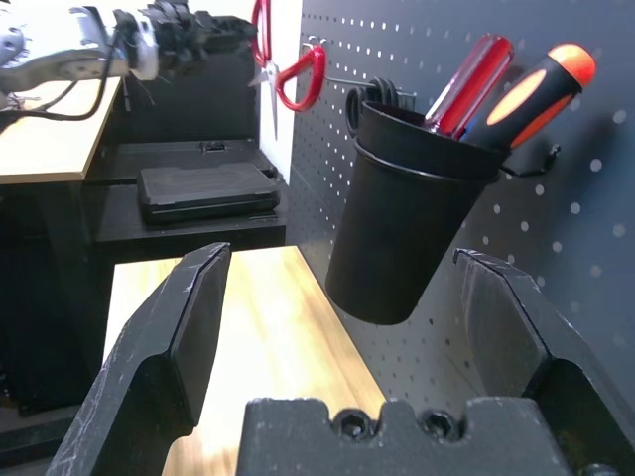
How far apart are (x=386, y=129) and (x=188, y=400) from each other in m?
0.150

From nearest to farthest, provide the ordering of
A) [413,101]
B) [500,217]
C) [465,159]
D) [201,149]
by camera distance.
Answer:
[465,159]
[500,217]
[413,101]
[201,149]

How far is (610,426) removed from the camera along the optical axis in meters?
0.064

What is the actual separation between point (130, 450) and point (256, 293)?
500mm

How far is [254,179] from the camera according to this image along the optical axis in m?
1.054

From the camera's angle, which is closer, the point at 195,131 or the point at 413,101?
the point at 413,101

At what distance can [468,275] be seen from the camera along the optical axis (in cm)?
11.2

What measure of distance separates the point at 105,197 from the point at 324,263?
0.725 metres

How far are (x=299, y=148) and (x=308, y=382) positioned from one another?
36.5cm

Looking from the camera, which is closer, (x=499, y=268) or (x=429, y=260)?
(x=499, y=268)

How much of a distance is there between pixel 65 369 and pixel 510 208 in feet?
3.473

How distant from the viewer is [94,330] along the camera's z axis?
734mm

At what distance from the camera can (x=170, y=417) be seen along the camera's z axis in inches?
3.52

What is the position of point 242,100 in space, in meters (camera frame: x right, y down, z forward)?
(-0.263, -0.511, 1.499)

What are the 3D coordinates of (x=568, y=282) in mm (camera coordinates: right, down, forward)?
(144, 27, 219)

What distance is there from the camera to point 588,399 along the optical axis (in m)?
0.069

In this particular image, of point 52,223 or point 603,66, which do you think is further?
point 52,223

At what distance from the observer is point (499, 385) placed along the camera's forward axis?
91mm

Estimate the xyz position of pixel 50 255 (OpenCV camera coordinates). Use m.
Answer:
(-0.529, 0.042, 0.791)

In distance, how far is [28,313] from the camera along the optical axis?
33.11 inches

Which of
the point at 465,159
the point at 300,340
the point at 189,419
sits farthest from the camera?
the point at 300,340

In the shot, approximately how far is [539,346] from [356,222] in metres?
0.149

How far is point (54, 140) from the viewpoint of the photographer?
2.263ft
